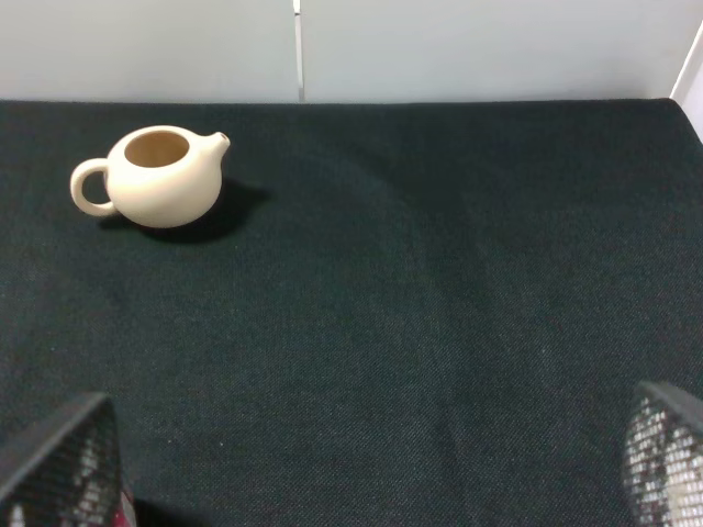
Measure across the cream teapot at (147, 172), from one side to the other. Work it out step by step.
Actual size ≈ 7.9 cm
Opposite edges: (141, 225), (154, 126)
Size in pixels = √((154 - 141)² + (225 - 126)²) = 100 px
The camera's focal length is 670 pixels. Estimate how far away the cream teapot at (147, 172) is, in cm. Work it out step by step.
Distance = focal length × actual size / size in pixels = 670 × 7.9 / 100 = 52.9 cm
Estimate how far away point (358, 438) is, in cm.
41.2
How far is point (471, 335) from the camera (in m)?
0.47
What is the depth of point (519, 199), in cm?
57.3
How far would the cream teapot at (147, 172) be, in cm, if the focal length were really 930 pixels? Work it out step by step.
Distance = focal length × actual size / size in pixels = 930 × 7.9 / 100 = 73.5 cm
